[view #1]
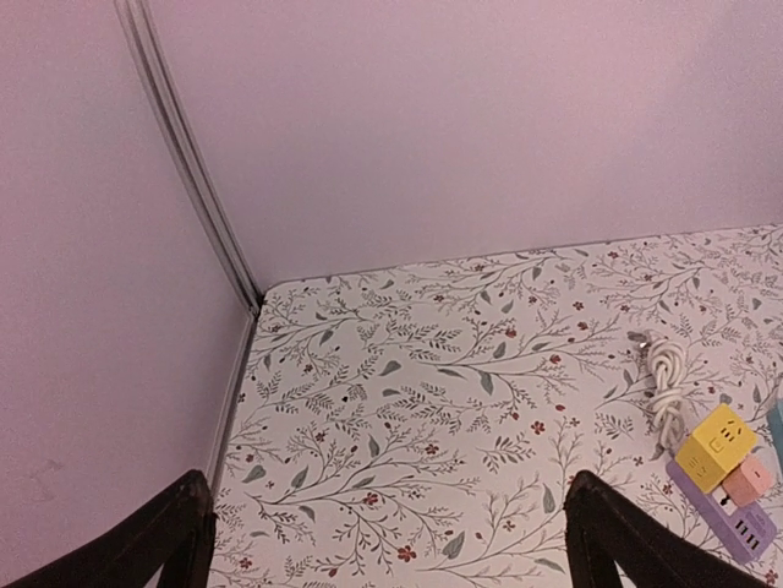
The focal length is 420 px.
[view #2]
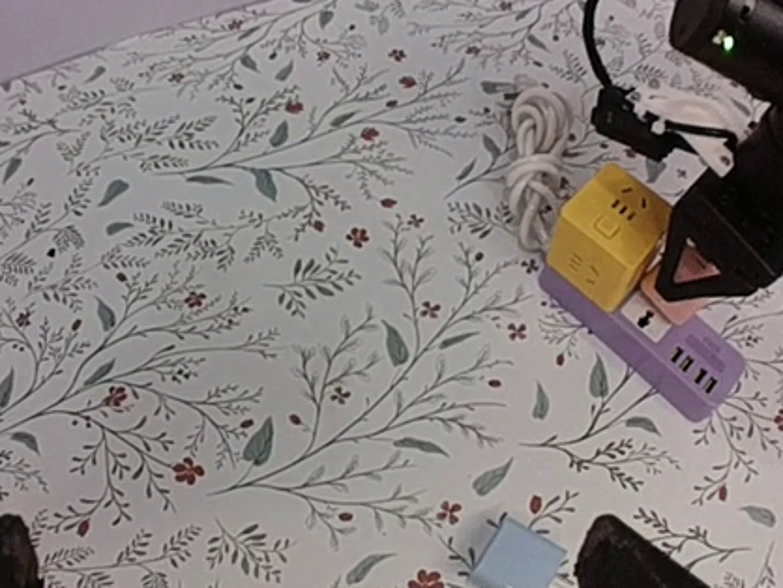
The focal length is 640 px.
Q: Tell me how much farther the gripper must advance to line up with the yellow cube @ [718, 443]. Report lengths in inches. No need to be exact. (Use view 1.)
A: 6 in
